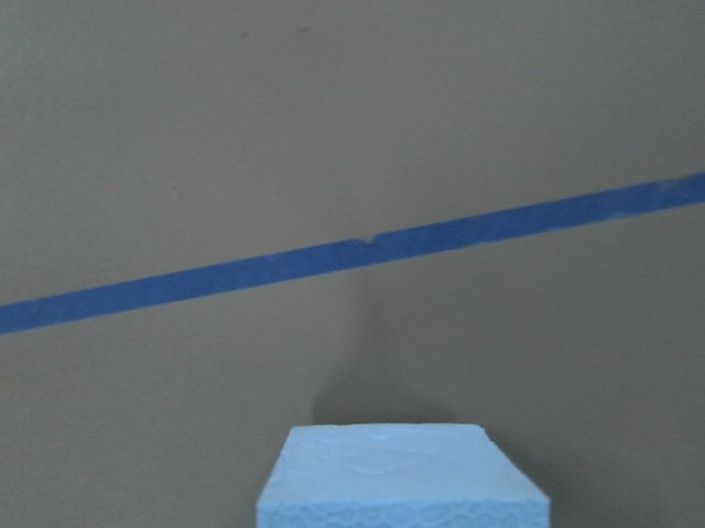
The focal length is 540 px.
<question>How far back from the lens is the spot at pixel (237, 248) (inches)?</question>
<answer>7.4 inches</answer>
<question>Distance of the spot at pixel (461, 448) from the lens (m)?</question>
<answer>0.155 metres</answer>
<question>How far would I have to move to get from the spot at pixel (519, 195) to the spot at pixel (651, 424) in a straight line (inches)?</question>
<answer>3.6 inches</answer>
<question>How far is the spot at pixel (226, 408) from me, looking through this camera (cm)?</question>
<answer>18.4 centimetres</answer>
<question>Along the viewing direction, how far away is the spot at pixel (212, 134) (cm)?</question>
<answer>19.1 centimetres</answer>
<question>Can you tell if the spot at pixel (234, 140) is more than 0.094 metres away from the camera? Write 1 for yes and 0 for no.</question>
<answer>1</answer>
